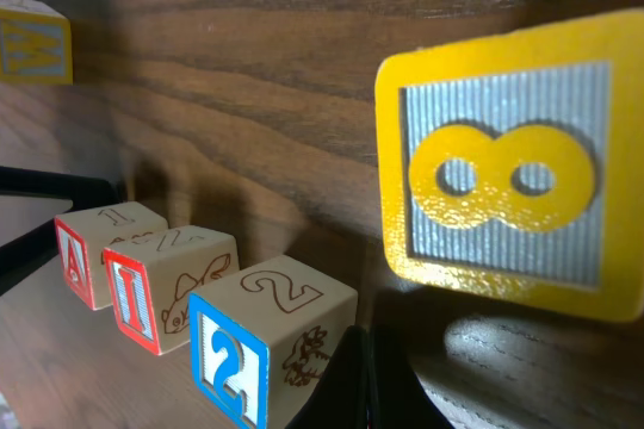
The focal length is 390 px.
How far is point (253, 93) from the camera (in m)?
0.11
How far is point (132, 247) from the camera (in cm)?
11.5
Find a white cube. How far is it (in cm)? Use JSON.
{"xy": [274, 311], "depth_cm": 8.6}
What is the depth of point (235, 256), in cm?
12.7
